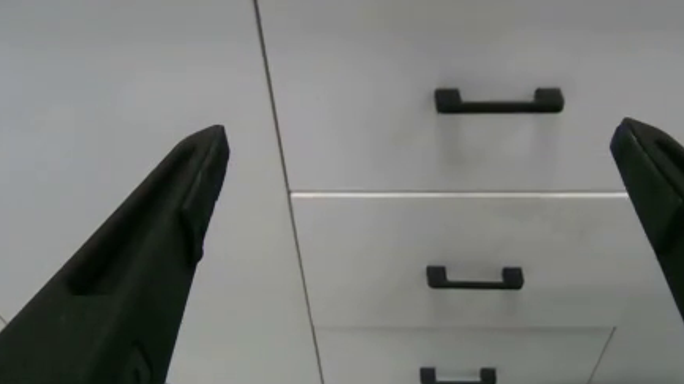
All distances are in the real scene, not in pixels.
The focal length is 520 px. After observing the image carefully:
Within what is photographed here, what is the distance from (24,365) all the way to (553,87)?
399 mm

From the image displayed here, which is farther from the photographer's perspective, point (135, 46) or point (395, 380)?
point (395, 380)

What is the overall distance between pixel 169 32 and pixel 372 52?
149 millimetres

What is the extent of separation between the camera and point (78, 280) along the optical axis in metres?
0.088

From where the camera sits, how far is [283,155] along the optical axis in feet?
1.503

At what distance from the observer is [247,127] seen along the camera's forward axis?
1.433 ft

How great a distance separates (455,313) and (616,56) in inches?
13.35

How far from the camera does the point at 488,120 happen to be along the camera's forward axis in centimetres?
42.0

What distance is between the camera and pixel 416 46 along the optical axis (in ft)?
1.243

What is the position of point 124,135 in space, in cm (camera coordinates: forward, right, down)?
(45.0, -18.3, -4.9)

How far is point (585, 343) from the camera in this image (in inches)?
24.92

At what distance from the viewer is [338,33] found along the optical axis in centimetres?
37.5

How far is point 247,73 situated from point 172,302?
324mm

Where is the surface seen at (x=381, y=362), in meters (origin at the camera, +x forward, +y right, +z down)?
(0.673, 0.052, 0.220)

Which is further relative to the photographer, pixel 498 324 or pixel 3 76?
pixel 498 324

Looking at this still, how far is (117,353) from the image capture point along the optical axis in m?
0.080

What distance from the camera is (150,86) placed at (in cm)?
41.6

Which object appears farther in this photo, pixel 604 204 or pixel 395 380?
pixel 395 380

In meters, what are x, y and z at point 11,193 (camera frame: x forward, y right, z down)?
(0.506, -0.306, 0.001)

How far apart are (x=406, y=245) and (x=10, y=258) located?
0.411 meters

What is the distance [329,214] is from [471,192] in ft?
0.447
